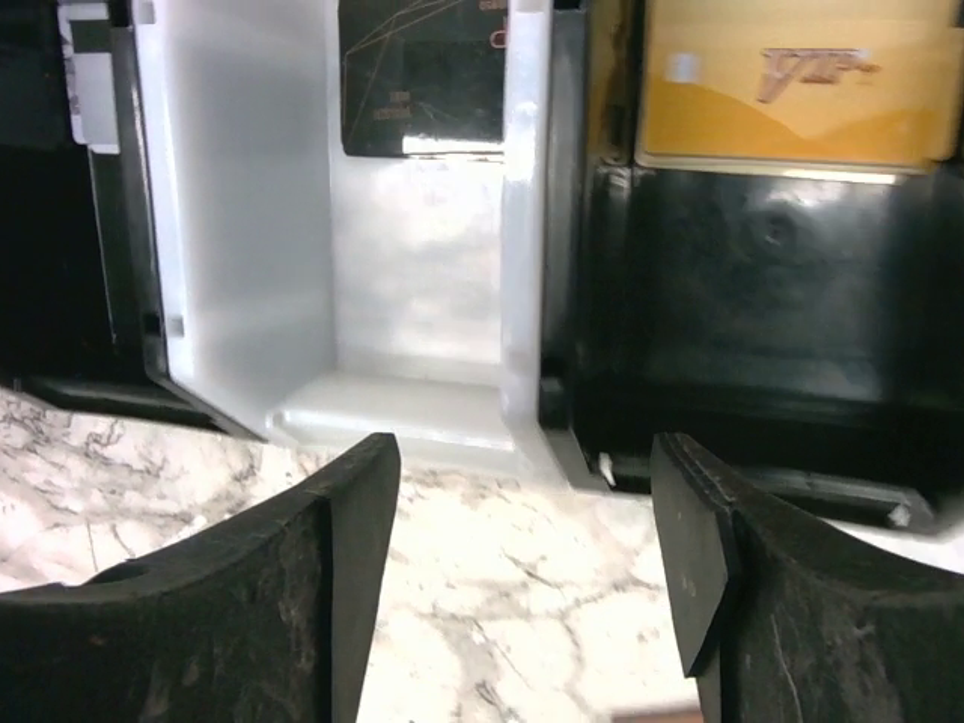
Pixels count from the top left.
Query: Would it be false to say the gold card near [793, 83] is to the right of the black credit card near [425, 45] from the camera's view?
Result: No
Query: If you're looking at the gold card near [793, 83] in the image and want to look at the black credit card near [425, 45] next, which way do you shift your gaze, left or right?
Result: Left
